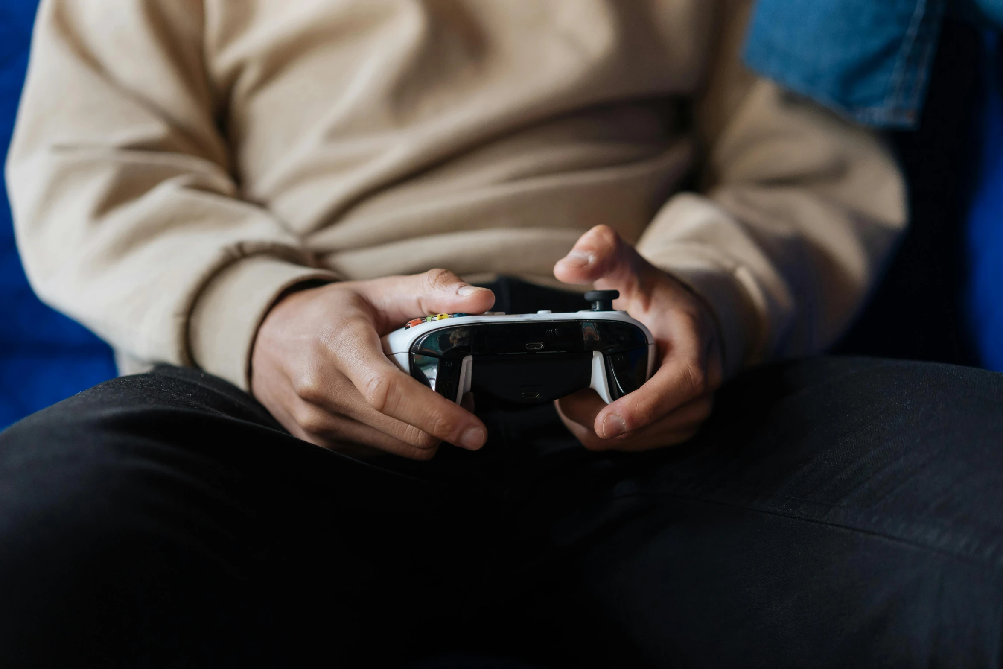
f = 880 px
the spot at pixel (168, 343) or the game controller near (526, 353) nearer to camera The game controller near (526, 353).
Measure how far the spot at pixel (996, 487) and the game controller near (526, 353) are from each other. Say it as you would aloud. Twenty-five centimetres.
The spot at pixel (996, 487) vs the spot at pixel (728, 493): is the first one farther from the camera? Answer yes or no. No.
